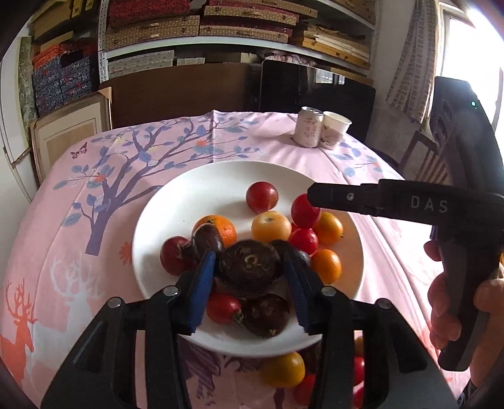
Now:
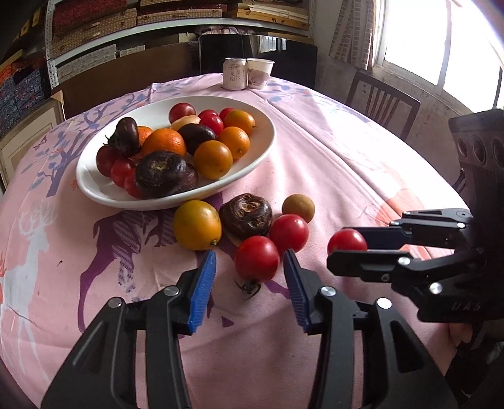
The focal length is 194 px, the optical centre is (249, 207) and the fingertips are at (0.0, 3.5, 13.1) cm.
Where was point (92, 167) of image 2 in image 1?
[152, 251]
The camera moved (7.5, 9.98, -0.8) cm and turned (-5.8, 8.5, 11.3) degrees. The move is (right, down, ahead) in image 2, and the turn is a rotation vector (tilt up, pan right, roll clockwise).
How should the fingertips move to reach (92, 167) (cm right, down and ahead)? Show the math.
In image 1: (152, 251)
Lens distortion: too large to triangulate
Depth by eye ≈ 17.7 cm
Right of the camera ≈ -19.2 cm
Down from the camera ≈ -4.9 cm
Offset = (right, down, depth) - fingertips = (-19.2, -4.9, 17.7) - (0.0, 3.5, 13.1) = (-19.2, -8.4, 4.6) cm
Between the fingers? no
